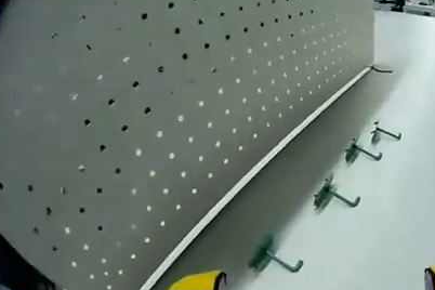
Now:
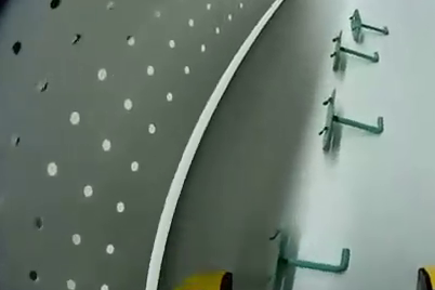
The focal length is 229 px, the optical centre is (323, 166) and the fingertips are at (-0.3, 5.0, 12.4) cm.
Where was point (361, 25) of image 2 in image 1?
[379, 130]
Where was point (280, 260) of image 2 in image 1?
[264, 249]
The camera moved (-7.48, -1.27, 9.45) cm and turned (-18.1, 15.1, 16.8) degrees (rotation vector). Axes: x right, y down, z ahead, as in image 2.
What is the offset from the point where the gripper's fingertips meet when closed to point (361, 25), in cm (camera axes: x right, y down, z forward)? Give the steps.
In image 1: (379, 130)
Lens distortion: large, but it has little effect on this depth
Corrected for the turn = (379, 130) rotated by (18.1, -15.1, -16.8) degrees = (296, 44)
Shift in x = 296 − 361 = -65 px
Pixels from centre = 296 − 323 = -27 px
Depth = (focal length × move right − pixels from centre × move ahead) ÷ shift = (229 × (-7.48) − (-27) × 9.45) ÷ (-65) = (-1712.92 − (-255.15)) ÷ (-65) = -1457.77 ÷ (-65) = 22.4 cm
Right of the camera ≈ 4.4 cm
Down from the camera ≈ -16.1 cm
From the fingertips = (right, down, depth) − fingertips = (4.4, -16.1, 22.4) − (-0.3, 5.0, 12.4) = (4.7, -21.1, 10.0) cm
Would closing now pinch that exact spot? no
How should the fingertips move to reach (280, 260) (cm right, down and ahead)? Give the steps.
In image 1: (264, 249)
Lens distortion: small
Corrected for the turn = (264, 249) rotated by (18.1, -15.1, -16.8) degrees = (219, 200)
Shift in x = 219 − 280 = -61 px
Pixels from centre = 219 − 323 = -104 px
Depth = (focal length × move right − pixels from centre × move ahead) ÷ shift = (229 × (-7.48) − (-104) × 9.45) ÷ (-61) = (-1712.92 − (-982.8)) ÷ (-61) = -730.12 ÷ (-61) = 12.0 cm
Right of the camera ≈ -2.4 cm
Down from the camera ≈ 5.3 cm
From the fingertips = (right, down, depth) − fingertips = (-2.4, 5.3, 12.0) − (-0.3, 5.0, 12.4) = (-2.1, 0.3, -0.4) cm
Would closing now pinch that exact spot? maybe
